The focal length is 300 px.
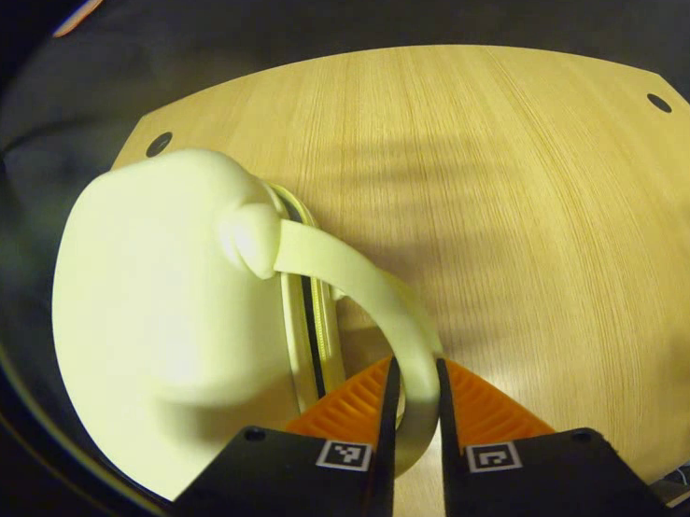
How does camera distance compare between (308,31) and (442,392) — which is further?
(308,31)

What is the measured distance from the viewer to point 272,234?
12.6 centimetres

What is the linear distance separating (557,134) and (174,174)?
0.391 metres

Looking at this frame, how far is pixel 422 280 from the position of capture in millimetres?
254

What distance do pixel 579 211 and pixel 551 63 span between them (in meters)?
0.357

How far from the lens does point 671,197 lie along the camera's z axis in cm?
19.2

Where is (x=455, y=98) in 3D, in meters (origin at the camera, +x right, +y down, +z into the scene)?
(0.136, -0.244, 0.325)

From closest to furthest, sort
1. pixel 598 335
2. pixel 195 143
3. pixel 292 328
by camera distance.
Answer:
pixel 292 328 < pixel 598 335 < pixel 195 143

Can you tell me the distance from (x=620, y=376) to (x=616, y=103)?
45.9 centimetres

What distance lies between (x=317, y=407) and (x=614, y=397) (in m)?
0.266

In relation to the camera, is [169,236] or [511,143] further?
[511,143]

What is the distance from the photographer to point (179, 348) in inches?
4.41

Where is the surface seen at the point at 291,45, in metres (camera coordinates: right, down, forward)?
(-0.115, -0.379, 0.363)

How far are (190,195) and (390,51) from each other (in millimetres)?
483

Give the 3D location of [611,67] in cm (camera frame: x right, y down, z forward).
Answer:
(48.8, -43.0, 28.4)

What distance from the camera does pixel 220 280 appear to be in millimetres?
123

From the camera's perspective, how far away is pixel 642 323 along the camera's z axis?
17.3 centimetres

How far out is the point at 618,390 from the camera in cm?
16.1

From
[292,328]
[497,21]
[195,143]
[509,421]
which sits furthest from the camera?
[195,143]

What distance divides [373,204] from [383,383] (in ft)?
0.699

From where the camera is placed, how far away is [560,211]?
237 millimetres

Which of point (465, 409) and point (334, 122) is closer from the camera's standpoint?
point (465, 409)

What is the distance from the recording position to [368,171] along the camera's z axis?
312mm
